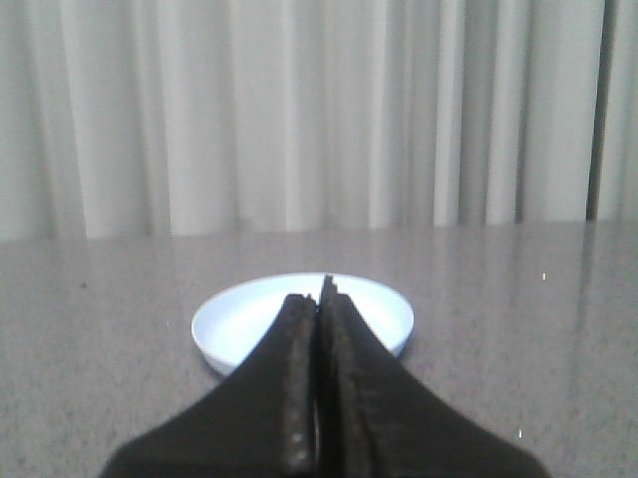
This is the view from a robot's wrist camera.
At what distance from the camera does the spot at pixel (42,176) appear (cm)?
Around 74.0 centimetres.
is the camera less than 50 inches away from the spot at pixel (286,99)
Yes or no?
yes
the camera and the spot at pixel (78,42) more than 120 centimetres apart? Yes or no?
no
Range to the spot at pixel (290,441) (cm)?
The camera is 6.2 centimetres from the spot at pixel (290,441).
